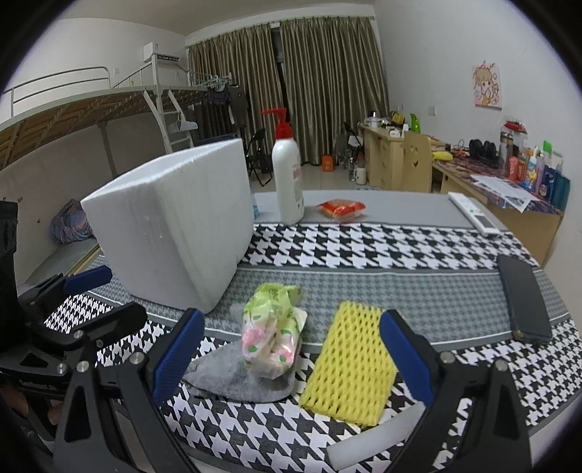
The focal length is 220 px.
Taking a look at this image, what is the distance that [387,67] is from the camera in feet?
7.753

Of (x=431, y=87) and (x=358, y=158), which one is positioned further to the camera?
(x=358, y=158)

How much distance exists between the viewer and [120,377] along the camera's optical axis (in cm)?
5.2

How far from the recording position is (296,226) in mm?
387

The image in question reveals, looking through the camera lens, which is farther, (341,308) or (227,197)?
(227,197)

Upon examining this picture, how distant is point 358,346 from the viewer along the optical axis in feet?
0.577

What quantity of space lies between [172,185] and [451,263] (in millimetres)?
351

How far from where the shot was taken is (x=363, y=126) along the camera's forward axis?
8.401 feet

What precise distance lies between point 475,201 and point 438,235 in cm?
27.3

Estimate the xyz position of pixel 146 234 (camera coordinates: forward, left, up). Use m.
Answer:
(0.179, 0.136, 0.012)

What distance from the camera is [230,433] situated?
126mm

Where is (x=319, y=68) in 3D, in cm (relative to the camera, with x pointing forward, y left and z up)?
(271.8, -45.2, 290.0)

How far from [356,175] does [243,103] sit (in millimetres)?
2209

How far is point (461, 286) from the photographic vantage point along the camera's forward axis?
0.729 feet

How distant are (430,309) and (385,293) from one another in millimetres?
57

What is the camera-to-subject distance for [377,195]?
0.471 metres

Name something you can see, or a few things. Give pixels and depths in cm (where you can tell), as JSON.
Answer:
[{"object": "fuzzy grey sock", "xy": [236, 378], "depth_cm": 15.5}, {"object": "blocky white styrofoam box", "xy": [171, 229], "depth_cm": 17.2}, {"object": "desk", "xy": [364, 247], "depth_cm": 31.6}, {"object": "crinkly floral plastic packet", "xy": [273, 331], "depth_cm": 15.6}, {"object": "yellow foam net sleeve", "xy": [349, 364]}]

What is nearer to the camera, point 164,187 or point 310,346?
point 164,187
